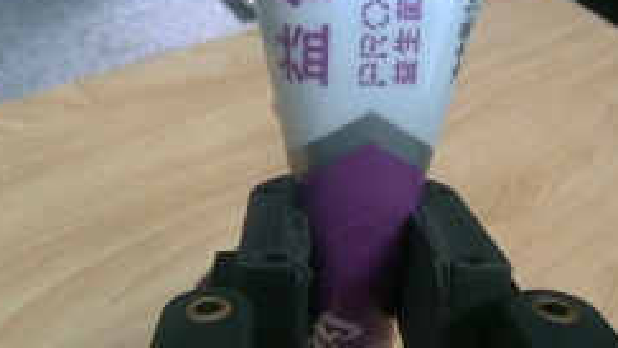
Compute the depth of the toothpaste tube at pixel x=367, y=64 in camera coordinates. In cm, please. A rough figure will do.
8 cm

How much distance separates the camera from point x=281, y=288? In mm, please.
77 mm

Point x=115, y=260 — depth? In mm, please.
241 mm

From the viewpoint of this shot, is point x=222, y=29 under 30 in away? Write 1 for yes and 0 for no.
0

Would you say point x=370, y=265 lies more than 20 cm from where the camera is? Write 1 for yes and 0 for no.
0

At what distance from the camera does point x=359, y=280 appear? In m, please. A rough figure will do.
0.09 m

